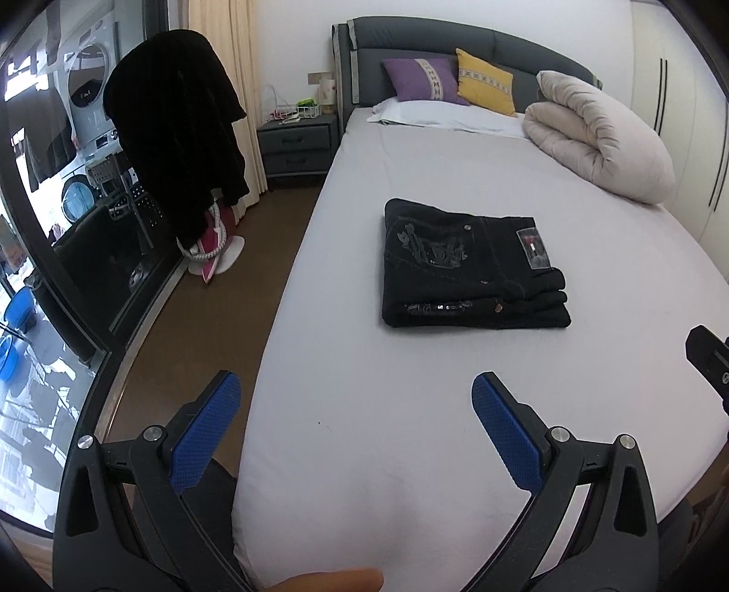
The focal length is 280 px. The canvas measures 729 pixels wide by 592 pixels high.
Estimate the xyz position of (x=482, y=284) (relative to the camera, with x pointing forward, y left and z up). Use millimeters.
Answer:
(308, -147, 14)

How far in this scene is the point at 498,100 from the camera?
1.232 metres

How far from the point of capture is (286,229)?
58.06 inches

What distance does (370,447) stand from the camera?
219 millimetres

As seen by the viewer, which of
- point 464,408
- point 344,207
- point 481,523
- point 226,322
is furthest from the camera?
point 226,322

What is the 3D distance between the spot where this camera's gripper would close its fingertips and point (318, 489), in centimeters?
14.2

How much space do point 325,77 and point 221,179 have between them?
1177mm

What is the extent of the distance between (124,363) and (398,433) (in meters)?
1.264

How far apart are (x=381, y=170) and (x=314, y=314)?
509 millimetres

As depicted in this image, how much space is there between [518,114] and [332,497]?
6.765 feet

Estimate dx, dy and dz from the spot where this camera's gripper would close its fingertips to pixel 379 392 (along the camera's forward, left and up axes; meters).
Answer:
(0.128, -0.022, -0.057)

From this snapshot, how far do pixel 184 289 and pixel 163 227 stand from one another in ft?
1.206

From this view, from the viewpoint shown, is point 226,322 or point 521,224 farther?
point 226,322

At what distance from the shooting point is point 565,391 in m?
0.236

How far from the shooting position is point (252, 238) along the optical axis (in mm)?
1434

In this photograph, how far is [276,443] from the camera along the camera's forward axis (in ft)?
0.725

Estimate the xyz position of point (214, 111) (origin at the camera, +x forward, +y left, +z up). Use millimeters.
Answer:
(859, 581, 755)

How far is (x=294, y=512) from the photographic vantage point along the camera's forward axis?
0.176 meters

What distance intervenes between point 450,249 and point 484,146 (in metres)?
0.858

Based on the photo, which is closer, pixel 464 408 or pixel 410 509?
pixel 410 509

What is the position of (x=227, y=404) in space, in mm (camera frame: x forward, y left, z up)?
(99, 52, -43)

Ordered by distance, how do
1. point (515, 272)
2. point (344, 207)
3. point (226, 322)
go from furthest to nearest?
point (226, 322), point (344, 207), point (515, 272)

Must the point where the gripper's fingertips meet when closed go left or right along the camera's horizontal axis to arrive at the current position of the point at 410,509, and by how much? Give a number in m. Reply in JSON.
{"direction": "right", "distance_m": 0.044}

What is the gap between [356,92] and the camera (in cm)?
147.6

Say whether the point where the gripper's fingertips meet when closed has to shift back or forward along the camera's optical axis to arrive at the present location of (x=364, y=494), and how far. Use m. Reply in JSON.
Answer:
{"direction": "forward", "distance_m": 0.058}

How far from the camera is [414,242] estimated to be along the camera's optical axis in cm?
37.5

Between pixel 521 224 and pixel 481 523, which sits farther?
pixel 521 224
